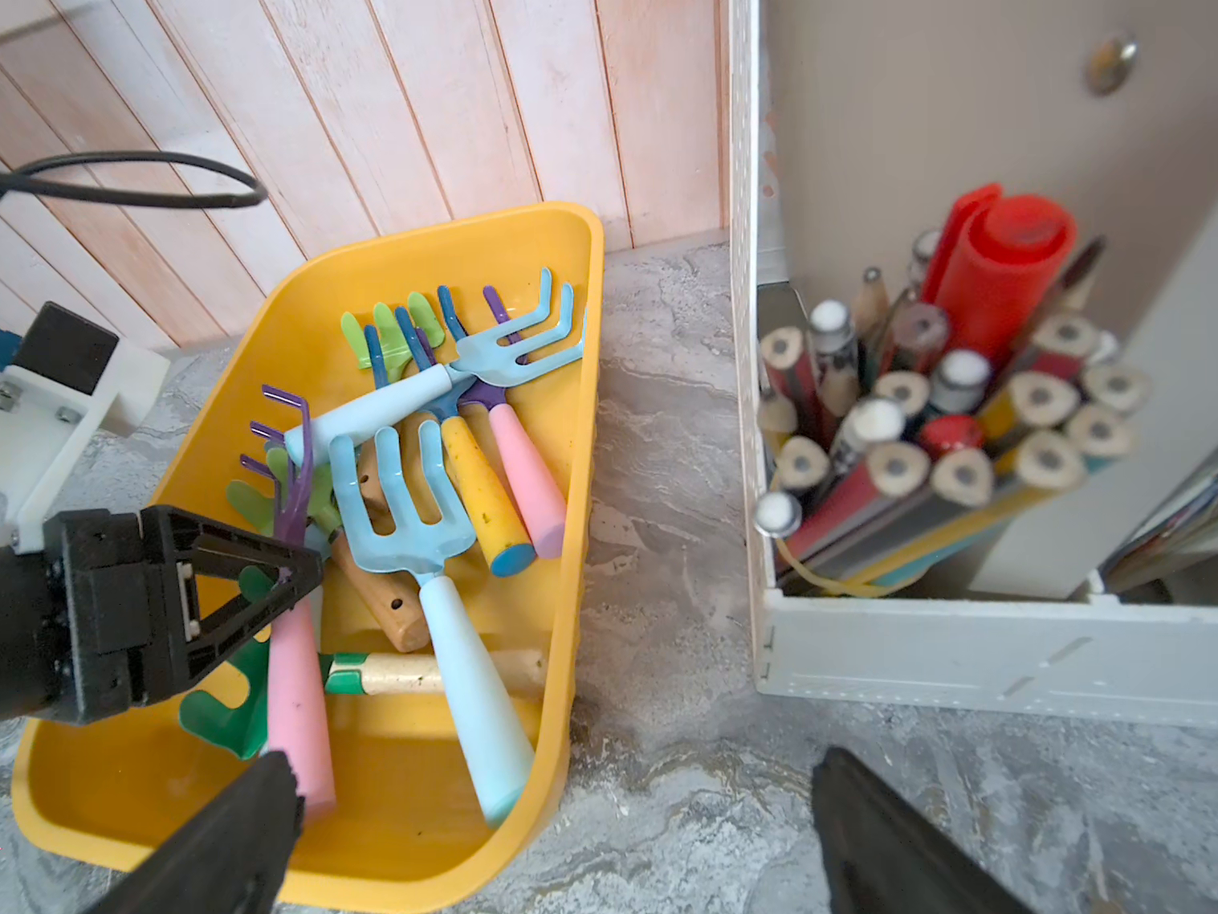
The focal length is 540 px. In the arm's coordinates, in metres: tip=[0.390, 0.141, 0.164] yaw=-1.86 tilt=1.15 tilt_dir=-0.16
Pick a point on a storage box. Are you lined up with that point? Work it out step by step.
Storage box: pixel (403, 792)
Going straight down, the gripper lands at: (673, 863)
Offset right in the image ~ -0.121 m
Offset up in the image ~ 0.027 m
Image right, in the arm's axes = (cos(yaw), sin(yaw)) = (cos(-1.86), sin(-1.86)) = (-0.285, -0.958)
Image up, in the arm's axes = (-sin(yaw), cos(yaw)) = (0.958, -0.285)
Move = offset right * image right + offset up * image up = -0.121 * (-0.285, -0.958) + 0.027 * (0.958, -0.285) = (0.060, 0.108) m
Target = tip + move = (0.390, 0.141) + (0.060, 0.108) = (0.450, 0.249) m
Distance to move = sqrt(0.060**2 + 0.108**2) = 0.124 m
Lined up (within 0.02 m)? 0.124 >= 0.02, so no
